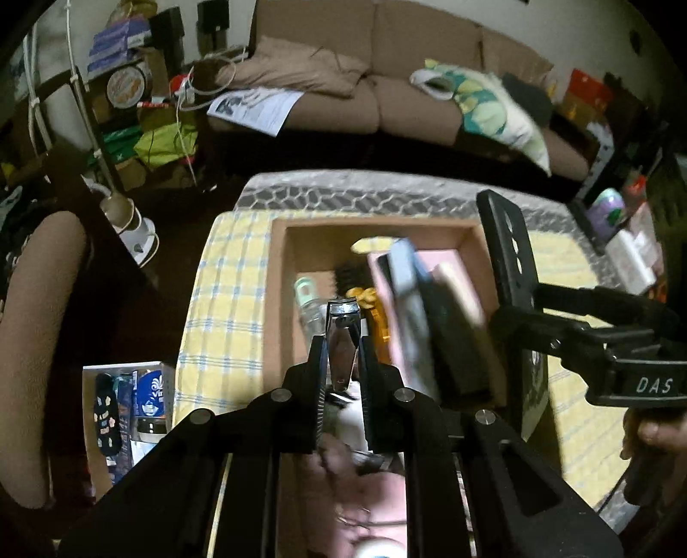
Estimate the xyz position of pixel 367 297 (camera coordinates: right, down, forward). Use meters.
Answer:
(0.025, 0.019, 0.253)

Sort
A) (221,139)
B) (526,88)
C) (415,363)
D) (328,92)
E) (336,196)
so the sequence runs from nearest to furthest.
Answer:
1. (415,363)
2. (336,196)
3. (328,92)
4. (221,139)
5. (526,88)

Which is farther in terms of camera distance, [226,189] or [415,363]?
[226,189]

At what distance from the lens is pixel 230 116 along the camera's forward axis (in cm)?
71.5

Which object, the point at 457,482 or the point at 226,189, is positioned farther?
the point at 226,189

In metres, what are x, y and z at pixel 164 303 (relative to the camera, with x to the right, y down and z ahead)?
(-0.558, 0.084, 0.701)

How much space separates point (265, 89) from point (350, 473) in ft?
3.300

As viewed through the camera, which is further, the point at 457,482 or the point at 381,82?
the point at 381,82

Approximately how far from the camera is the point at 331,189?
0.431m

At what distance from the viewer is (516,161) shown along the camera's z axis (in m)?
0.853

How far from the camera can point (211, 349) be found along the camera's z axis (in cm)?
25.8

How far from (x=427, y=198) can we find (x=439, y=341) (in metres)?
0.303

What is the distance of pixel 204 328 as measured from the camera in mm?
272

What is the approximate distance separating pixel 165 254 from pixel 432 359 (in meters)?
0.948

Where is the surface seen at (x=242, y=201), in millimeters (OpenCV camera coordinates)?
(-161, -123, 399)

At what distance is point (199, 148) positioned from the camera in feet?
2.955

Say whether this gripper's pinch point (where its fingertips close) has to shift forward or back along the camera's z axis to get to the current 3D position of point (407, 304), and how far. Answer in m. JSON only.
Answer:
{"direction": "forward", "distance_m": 0.103}

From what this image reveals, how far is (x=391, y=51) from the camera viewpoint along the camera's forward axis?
95.1cm

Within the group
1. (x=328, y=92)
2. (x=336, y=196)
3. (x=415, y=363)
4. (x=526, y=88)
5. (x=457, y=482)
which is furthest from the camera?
(x=526, y=88)

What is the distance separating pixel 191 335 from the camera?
0.869 ft

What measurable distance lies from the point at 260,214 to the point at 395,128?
2.218 ft

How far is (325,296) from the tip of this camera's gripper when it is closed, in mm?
177

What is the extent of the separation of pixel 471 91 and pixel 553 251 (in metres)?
0.787

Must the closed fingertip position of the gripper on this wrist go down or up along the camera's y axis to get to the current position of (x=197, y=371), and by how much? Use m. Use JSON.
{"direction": "down", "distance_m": 0.067}

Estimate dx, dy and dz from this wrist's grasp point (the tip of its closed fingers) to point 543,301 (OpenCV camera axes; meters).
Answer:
(0.142, -0.017, 0.016)

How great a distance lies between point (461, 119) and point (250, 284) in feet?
3.031

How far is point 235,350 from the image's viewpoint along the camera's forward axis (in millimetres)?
262
